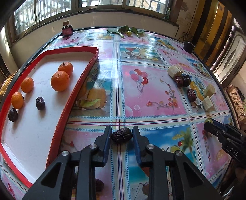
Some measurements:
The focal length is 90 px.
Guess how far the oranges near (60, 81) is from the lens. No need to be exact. Estimated at 12 centimetres.
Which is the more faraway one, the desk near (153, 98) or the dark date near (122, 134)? It's the desk.
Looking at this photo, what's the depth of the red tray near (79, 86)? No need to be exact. It's roughly 13 centimetres from the lens.
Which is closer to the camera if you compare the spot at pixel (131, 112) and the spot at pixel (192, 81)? The closer one is the spot at pixel (131, 112).
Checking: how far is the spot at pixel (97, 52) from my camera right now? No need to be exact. It's about 17 centimetres away.
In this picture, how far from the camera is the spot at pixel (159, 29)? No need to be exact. The camera is 87 centimetres from the spot at pixel (159, 29).
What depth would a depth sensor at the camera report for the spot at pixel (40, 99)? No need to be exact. About 11 centimetres from the camera.
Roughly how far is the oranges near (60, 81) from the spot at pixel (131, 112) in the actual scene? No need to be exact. Close to 12 centimetres.
